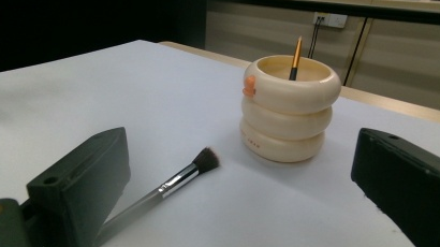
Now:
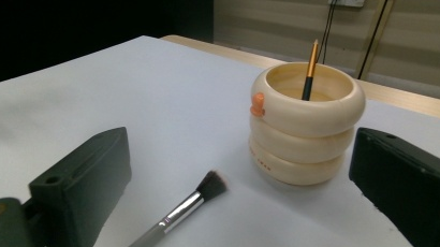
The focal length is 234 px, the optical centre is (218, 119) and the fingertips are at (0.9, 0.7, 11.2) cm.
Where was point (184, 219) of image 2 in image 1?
[181, 187]
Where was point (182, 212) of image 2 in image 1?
[180, 180]
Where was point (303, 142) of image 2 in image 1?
[288, 119]
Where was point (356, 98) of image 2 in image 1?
[333, 81]
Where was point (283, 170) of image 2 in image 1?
[271, 147]
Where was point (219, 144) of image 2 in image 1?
[212, 129]
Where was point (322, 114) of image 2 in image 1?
[305, 92]
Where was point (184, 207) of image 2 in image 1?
[181, 176]
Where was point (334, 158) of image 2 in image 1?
[315, 135]
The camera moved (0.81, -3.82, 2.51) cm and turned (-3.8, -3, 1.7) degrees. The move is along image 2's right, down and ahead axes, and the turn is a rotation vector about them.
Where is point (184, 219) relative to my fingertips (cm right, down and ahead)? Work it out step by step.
In image 1: (181, 187)
Lens distortion: small
Without the rotation = (181, 187) rotated by (3.8, 3, -1.7) degrees = (196, 171)
Disparity in y = 171 - 219 = -48 px
Pixels from centre = 171 - 119 = 52 px
Depth = (focal length * move down - pixels from centre * move ahead) / disparity = (234 * (-3.82) - 52 * 2.51) / (-48) = (-893.88 - 130.52) / (-48) = -1024.4 / (-48) = 21.3 cm
Right of the camera = (x - centre x) * depth / focal length = (184 - 218) * 21.3 / 234 = -3.1 cm
Down from the camera = (y - centre y) * depth / focal length = (219 - 119) * 21.3 / 234 = 9.1 cm
Offset = (right, down, depth) - fingertips = (-3.1, 9.1, 21.3) - (0.9, 0.7, 11.2) = (-4.0, 8.4, 10.1) cm
Between the fingers? no
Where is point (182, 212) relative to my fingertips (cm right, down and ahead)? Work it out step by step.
In image 1: (180, 180)
Lens distortion: small
Without the rotation = (180, 180) rotated by (3.8, 3, -1.7) degrees = (195, 164)
Disparity in y = 164 - 212 = -48 px
Pixels from centre = 164 - 119 = 45 px
Depth = (focal length * move down - pixels from centre * move ahead) / disparity = (234 * (-3.82) - 45 * 2.51) / (-48) = (-893.88 - 112.95) / (-48) = -1006.83 / (-48) = 21.0 cm
Right of the camera = (x - centre x) * depth / focal length = (182 - 218) * 21.0 / 234 = -3.2 cm
Down from the camera = (y - centre y) * depth / focal length = (212 - 119) * 21.0 / 234 = 8.3 cm
Offset = (right, down, depth) - fingertips = (-3.2, 8.3, 21.0) - (0.9, 0.7, 11.2) = (-4.1, 7.6, 9.8) cm
Between the fingers? no
